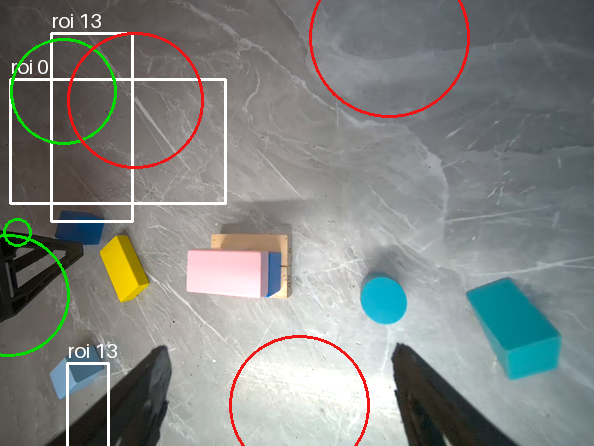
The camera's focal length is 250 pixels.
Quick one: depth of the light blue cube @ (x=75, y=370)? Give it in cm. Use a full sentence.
In camera coordinates, the light blue cube @ (x=75, y=370) has a depth of 24.7cm.
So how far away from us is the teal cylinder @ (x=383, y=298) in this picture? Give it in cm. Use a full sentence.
The estimated depth of the teal cylinder @ (x=383, y=298) from the camera is 17.7cm.
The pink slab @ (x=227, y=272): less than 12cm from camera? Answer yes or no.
No.
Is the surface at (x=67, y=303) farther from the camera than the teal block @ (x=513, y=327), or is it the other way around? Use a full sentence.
When the surface at (x=67, y=303) and the teal block @ (x=513, y=327) are compared by camera distance, the farther is the surface at (x=67, y=303).
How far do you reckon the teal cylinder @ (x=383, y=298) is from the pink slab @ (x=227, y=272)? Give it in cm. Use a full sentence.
distance from the teal cylinder @ (x=383, y=298) to the pink slab @ (x=227, y=272) is roughly 10.9cm
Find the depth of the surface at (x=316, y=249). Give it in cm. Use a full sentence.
From where the picture was taken, the surface at (x=316, y=249) is about 22.1cm away.
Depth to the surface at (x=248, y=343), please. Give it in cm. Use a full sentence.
Seen from the camera, the surface at (x=248, y=343) lies at a depth of 23.1cm.
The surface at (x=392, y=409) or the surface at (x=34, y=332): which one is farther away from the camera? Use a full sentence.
Of the surface at (x=392, y=409) and the surface at (x=34, y=332), the one with the larger depth is the surface at (x=34, y=332).
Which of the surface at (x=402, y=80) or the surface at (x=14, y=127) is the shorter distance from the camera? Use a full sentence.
Weighing the surface at (x=402, y=80) against the surface at (x=14, y=127) for camera distance, the nearer is the surface at (x=402, y=80).
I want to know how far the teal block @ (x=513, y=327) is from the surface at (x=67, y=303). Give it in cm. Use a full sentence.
Between the teal block @ (x=513, y=327) and the surface at (x=67, y=303), the distance is 43.5cm.
